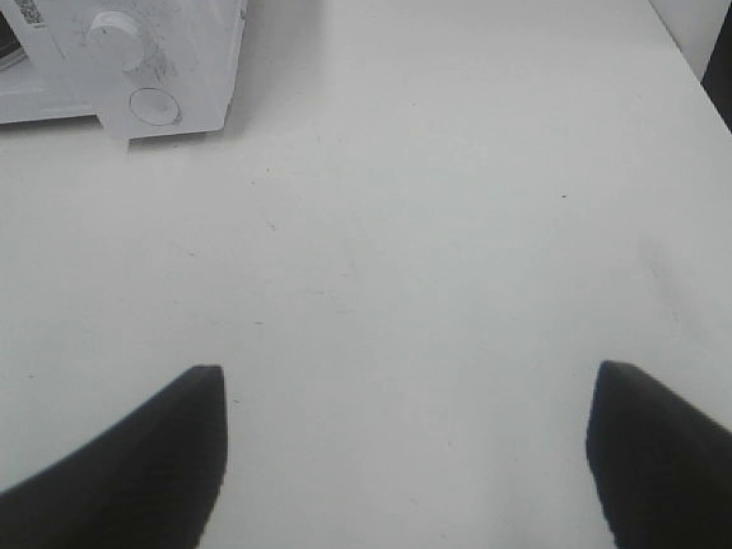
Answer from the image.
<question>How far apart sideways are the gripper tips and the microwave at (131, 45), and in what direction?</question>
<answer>Left by 17.9 cm.</answer>
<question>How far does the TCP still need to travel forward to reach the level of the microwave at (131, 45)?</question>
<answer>~35.7 cm.</answer>
